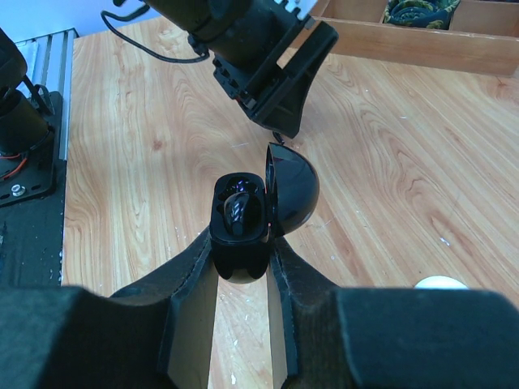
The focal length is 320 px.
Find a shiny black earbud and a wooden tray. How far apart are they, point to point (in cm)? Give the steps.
Shiny black earbud: pixel (253, 212), depth ≈ 10.8 cm
Wooden tray: pixel (480, 44), depth ≈ 38.3 cm
Gap in the image plane ≈ 33.4 cm
Depth gap = 38.3 - 10.8 = 27.5 cm
Total distance = √(gap in the image plane² + depth gap²) = √(33.4² + 27.5²) = 43.3 cm
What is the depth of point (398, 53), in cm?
42.9
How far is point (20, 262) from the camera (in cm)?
31.5
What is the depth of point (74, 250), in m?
0.319
